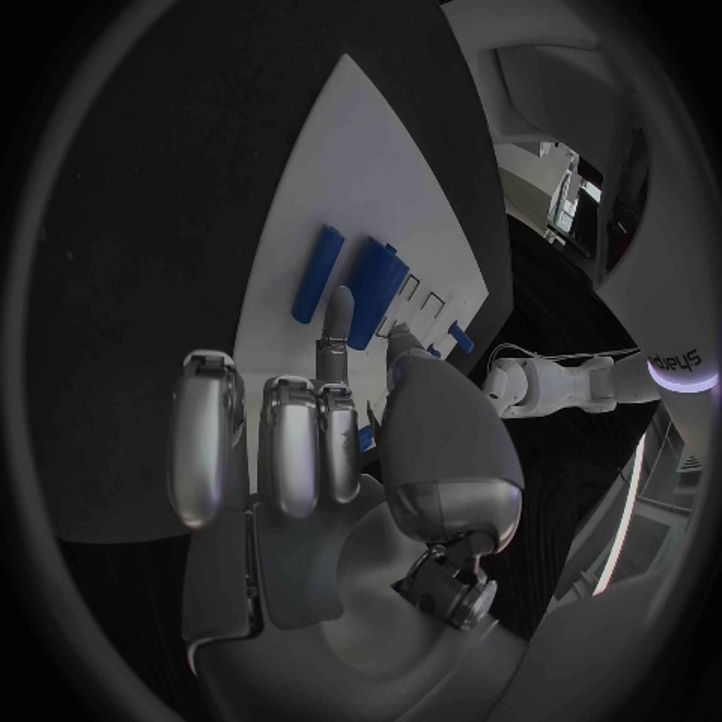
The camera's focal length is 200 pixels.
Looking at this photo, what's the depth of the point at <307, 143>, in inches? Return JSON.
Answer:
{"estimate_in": 3.0}
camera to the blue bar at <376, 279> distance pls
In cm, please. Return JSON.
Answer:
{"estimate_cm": 12.2}
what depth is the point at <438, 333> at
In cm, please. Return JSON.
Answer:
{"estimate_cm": 27.8}
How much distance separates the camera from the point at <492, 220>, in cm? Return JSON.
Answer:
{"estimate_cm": 21.1}
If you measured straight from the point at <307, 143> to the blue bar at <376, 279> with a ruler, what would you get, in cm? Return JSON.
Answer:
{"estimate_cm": 7.4}
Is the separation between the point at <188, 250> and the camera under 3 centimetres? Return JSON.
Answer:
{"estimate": false}
